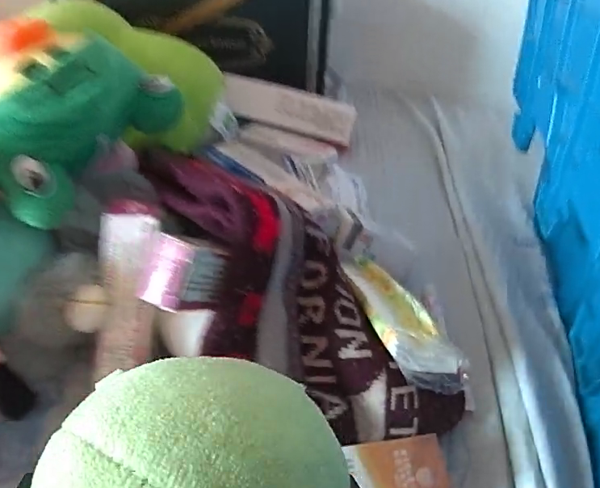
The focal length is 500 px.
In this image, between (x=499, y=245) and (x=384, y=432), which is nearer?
(x=384, y=432)

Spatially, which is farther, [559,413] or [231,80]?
[231,80]

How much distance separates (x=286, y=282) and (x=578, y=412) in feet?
0.650

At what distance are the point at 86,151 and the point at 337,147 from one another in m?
0.272

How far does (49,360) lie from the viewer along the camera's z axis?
23.8cm

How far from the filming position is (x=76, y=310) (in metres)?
0.232

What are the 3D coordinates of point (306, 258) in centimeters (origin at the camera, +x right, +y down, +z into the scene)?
(0.3, 0.8, 25.8)

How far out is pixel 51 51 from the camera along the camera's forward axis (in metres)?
0.239

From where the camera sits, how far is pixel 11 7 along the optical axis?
51.4 centimetres

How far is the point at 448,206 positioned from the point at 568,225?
169 millimetres

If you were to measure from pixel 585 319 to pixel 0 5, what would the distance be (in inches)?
26.74

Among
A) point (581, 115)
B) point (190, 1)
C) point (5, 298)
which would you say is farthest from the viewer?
point (190, 1)

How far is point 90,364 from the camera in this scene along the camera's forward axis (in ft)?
0.833

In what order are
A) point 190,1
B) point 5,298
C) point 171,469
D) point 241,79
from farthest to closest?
point 241,79 > point 190,1 > point 5,298 > point 171,469

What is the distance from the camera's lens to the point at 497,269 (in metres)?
0.355

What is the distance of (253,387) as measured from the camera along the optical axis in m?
0.093

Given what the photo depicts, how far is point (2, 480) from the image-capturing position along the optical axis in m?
0.202

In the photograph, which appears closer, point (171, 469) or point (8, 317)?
point (171, 469)

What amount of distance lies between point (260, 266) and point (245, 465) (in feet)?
0.487

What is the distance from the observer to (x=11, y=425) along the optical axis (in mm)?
228

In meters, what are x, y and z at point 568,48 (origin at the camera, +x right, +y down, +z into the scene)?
(0.179, -0.135, 0.275)

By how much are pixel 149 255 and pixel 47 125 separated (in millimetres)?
88

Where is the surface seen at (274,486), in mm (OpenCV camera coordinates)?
(-3, 41, 78)
